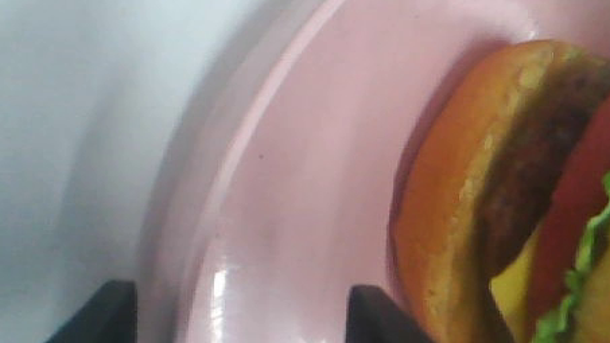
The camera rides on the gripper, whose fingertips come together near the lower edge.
(1) I want to know the distance between the gripper fingertips and the burger at (551, 249).
A) 167 mm B) 756 mm C) 356 mm D) 79 mm
Solution: D)
